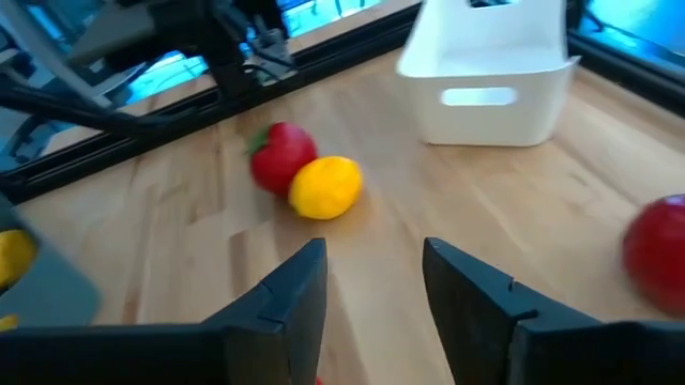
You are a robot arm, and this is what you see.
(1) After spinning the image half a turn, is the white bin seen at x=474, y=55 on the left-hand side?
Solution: Yes.
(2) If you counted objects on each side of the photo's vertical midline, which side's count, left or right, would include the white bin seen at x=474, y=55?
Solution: Right.
